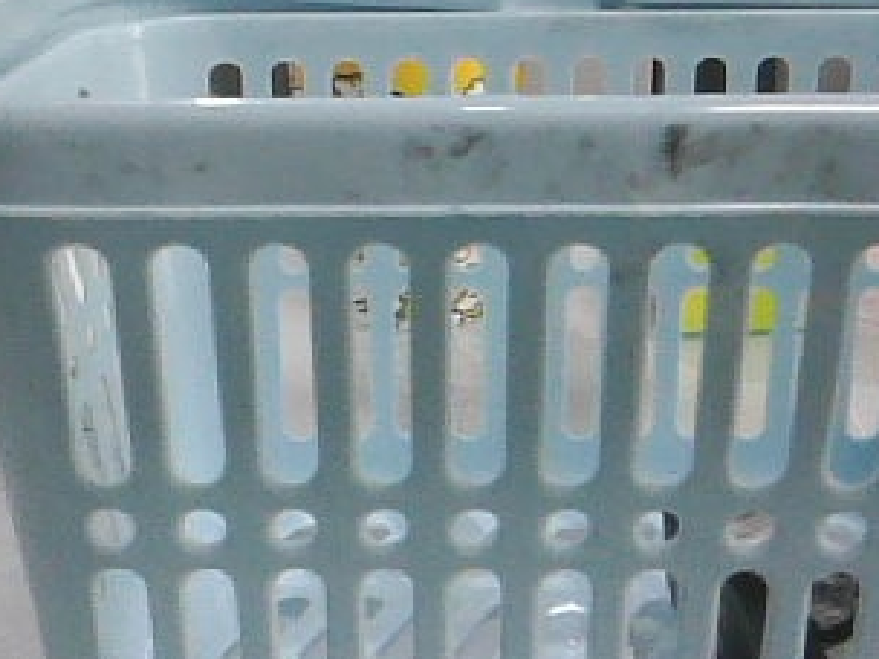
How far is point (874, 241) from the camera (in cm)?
26.5
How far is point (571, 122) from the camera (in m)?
0.238
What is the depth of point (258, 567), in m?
0.302
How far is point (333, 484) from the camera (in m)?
0.293
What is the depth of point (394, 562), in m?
0.300
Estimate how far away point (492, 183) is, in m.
0.242
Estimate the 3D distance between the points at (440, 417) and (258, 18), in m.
0.213
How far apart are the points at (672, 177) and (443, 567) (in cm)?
10.2
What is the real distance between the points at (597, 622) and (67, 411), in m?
0.120
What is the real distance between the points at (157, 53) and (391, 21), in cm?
7.3
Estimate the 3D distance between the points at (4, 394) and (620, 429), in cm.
12.6
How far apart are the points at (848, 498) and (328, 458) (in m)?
0.107
